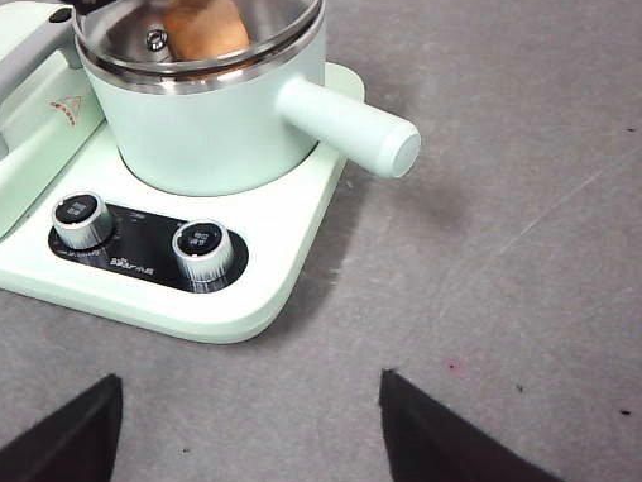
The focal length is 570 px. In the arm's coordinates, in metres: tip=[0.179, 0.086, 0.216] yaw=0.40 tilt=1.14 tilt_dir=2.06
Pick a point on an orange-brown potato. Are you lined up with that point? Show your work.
Orange-brown potato: at (205, 28)
Going straight down, the gripper lands: below the image
Offset right in the image ≈ -0.037 m
Offset up in the image ≈ 0.277 m
Image right, in the arm's axes = (cos(yaw), sin(yaw)) = (cos(0.40), sin(0.40)) = (0.921, 0.389)
Image up, in the arm's axes = (-sin(yaw), cos(yaw)) = (-0.389, 0.921)
Move = offset right * image right + offset up * image up = -0.037 * (0.921, 0.389) + 0.277 * (-0.389, 0.921) = (-0.142, 0.241) m
Goal = tip + move = (0.179, 0.086) + (-0.142, 0.241) = (0.037, 0.327) m
Length of the move = sqrt((-0.142)^2 + 0.241^2) = 0.280 m
Lined up (within 0.02 m)? 0.280 >= 0.02, so no
